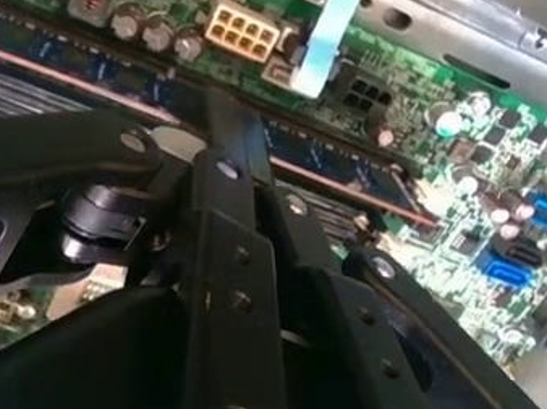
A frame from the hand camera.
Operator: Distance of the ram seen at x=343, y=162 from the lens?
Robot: Around 0.194 m
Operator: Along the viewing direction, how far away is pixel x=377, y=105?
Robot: Around 0.187 m
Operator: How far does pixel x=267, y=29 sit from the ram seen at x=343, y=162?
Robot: Around 0.048 m
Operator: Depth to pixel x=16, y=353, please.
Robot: Around 0.069 m
